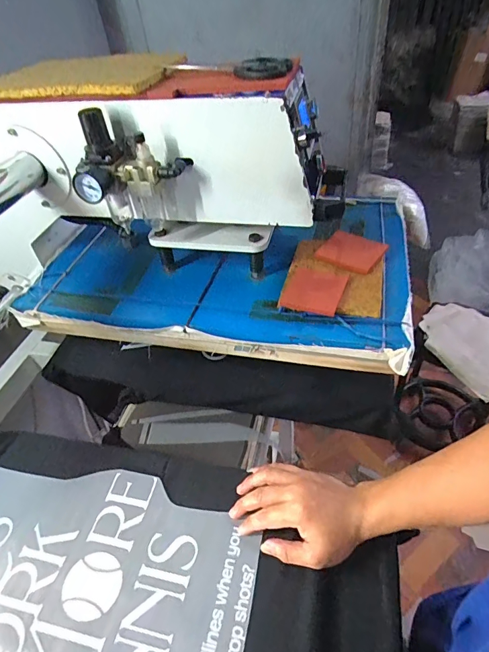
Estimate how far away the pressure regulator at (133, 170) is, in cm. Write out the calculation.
Edge pixels: (78, 112), (185, 170)
Actual size ≈ 15.4 cm
Apparent size = √((185 - 78)² + (170 - 112)²) = 122 px
Focal length ≈ 390 px
Depth = focal length × actual size / apparent size = 390 × 15.4 / 122 = 49.2 cm
